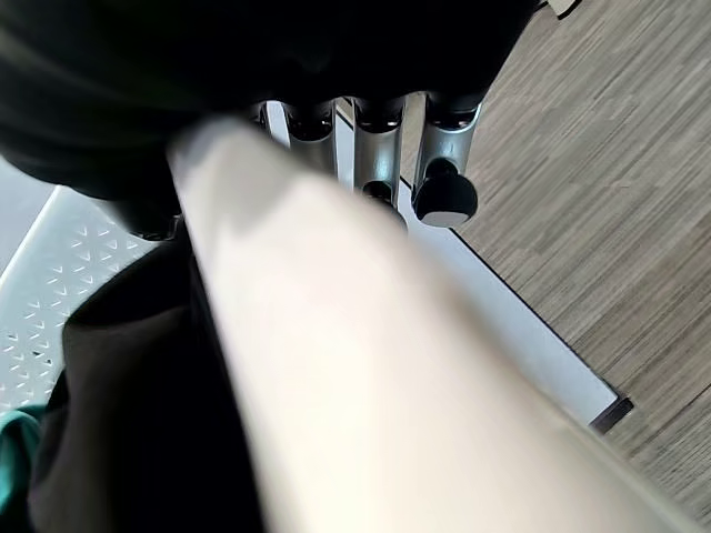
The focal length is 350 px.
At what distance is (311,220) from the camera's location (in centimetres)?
6.0

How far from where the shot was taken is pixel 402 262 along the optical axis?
0.198ft

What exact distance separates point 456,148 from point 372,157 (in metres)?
0.028

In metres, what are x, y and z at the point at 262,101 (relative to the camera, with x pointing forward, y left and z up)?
(0.063, 0.014, 0.033)

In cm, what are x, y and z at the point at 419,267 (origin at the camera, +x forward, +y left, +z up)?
(6.3, -1.5, 0.3)

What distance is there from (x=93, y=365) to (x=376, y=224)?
0.075m

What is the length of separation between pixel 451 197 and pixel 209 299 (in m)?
0.089

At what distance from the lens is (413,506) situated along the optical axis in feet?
0.146

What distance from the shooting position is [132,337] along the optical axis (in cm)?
8.5

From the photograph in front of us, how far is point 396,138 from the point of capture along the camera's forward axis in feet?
0.395

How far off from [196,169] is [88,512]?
0.223 feet

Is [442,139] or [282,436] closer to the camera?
[282,436]

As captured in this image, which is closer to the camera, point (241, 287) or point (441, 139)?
point (241, 287)

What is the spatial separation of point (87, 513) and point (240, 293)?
4.9 centimetres

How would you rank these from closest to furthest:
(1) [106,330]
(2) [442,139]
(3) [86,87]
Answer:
(3) [86,87] → (1) [106,330] → (2) [442,139]

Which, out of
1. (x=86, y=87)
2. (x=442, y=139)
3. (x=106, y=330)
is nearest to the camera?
(x=86, y=87)

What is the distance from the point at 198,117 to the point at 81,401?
0.217ft

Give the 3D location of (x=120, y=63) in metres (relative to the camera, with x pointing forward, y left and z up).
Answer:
(0.050, 0.031, 0.031)

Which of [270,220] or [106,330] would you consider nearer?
[270,220]

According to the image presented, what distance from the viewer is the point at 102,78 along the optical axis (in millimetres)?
51

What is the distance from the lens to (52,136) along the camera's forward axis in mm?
68

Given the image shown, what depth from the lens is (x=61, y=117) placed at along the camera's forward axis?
6.3 centimetres

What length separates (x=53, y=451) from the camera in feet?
0.249
